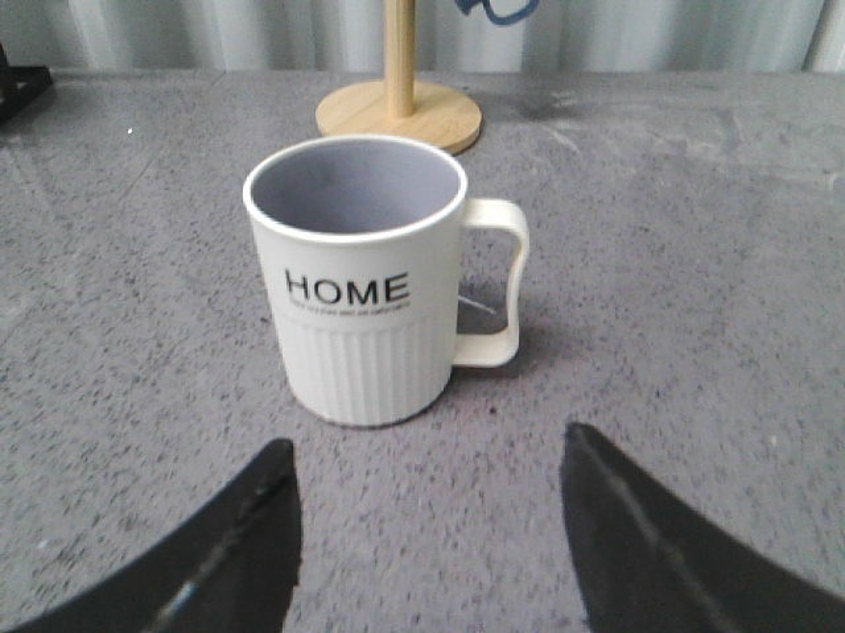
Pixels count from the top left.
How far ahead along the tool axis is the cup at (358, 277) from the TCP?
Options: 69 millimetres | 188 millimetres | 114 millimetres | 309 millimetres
114 millimetres
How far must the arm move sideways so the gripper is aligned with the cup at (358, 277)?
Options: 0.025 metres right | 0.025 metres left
0.025 metres left
